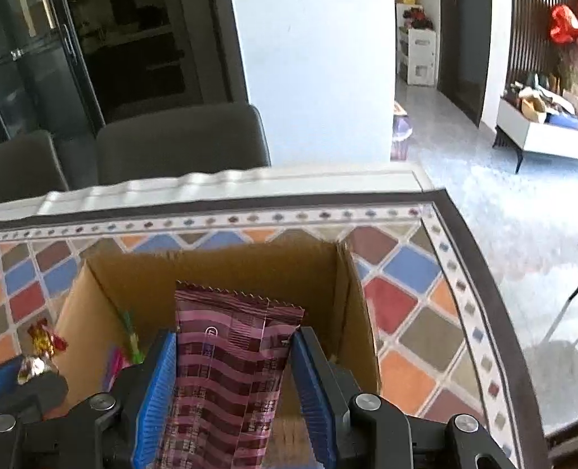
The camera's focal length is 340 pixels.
Give me the difference in range between the surface at 319,5 and the maroon striped snack bar at 223,395, the first being farther.
Answer: By about 929 mm.
Say the depth of the surface at 53,19.
Answer: It's 1043 mm away.
Length of the straight line joining the surface at 300,32 and the maroon striped snack bar at 223,395?
Answer: 1280 mm or so.
Depth estimate for the surface at 220,263, please.
Answer: The depth is 280 mm.
